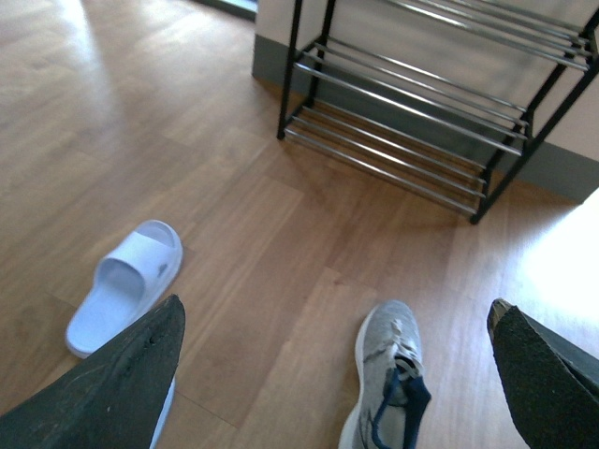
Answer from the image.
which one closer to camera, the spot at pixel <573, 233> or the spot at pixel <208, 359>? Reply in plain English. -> The closer one is the spot at pixel <208, 359>.
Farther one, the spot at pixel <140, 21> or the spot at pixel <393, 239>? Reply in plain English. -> the spot at pixel <140, 21>
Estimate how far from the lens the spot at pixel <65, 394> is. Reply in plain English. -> The depth is 65 mm.
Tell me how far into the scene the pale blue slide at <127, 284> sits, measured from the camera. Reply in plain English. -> The pale blue slide at <127, 284> sits about 584 mm away.
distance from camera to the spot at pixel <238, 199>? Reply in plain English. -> Roughly 758 mm from the viewpoint.
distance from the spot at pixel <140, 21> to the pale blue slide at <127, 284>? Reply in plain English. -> I'd say 1043 mm.
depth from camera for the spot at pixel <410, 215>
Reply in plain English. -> I'd estimate 792 mm.
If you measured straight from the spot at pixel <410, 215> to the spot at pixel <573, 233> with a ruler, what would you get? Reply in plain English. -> approx 383 mm
